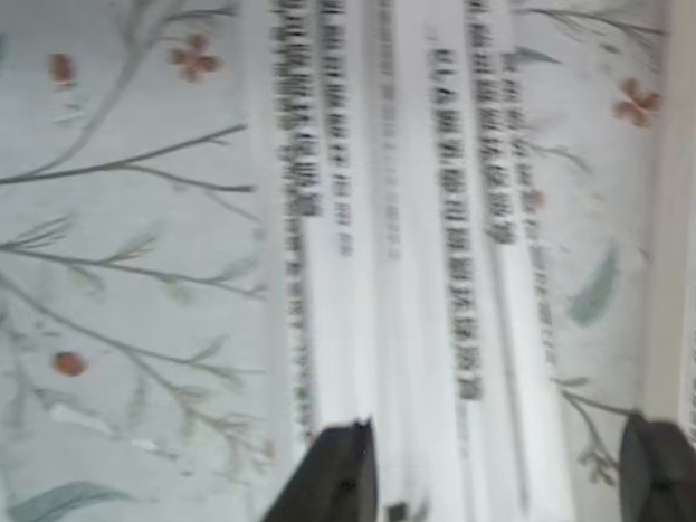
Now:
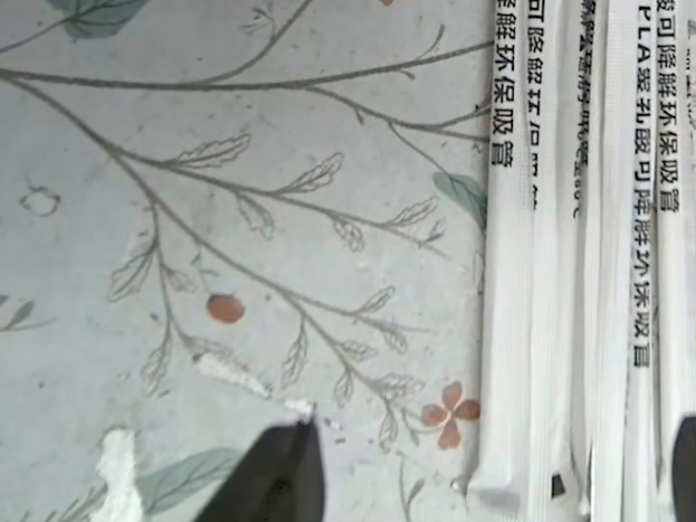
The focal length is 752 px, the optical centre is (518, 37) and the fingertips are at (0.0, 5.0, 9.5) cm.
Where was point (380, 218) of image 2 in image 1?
[206, 275]
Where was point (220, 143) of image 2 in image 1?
[50, 224]
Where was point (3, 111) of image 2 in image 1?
out of view
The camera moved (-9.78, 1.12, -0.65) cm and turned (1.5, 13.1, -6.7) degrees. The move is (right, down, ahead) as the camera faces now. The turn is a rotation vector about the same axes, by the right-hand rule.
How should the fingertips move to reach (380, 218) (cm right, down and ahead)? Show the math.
Same point in image 1: (206, 275)
Lens distortion: small
Without the rotation = (206, 275) rotated by (-1.5, -13.1, 6.7) degrees = (-58, 277)
Disparity in x = -58 - 380 = -438 px
Pixels from centre = -58 - 518 = -576 px
Depth = (focal length · move right - pixels from centre · move ahead) / disparity = (752 · (-9.78) - (-576) · (-0.65)) / (-438) = (-7354.56 - 374.4) / (-438) = -7728.96 / (-438) = 17.6 cm
Right of the camera ≈ -3.2 cm
Down from the camera ≈ 4.0 cm
From the fingertips = (right, down, depth) - fingertips = (-3.2, 4.0, 17.6) - (0.0, 5.0, 9.5) = (-3.2, -1.0, 8.1) cm
Between the fingers? no
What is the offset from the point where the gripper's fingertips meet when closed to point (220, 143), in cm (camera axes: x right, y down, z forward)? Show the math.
Same point in image 1: (50, 224)
Lens distortion: small
Without the rotation = (50, 224) rotated by (-1.5, -13.1, 6.7) degrees = (-264, 206)
Disparity in x = -264 - 220 = -484 px
Pixels from centre = -264 - 518 = -782 px
Depth = (focal length · move right - pixels from centre · move ahead) / disparity = (752 · (-9.78) - (-782) · (-0.65)) / (-484) = (-7354.56 - 508.3) / (-484) = -7862.86 / (-484) = 16.2 cm
Right of the camera ≈ -6.4 cm
Down from the camera ≈ 2.1 cm
From the fingertips = (right, down, depth) - fingertips = (-6.4, 2.1, 16.2) - (0.0, 5.0, 9.5) = (-6.4, -2.9, 6.7) cm
Between the fingers? no
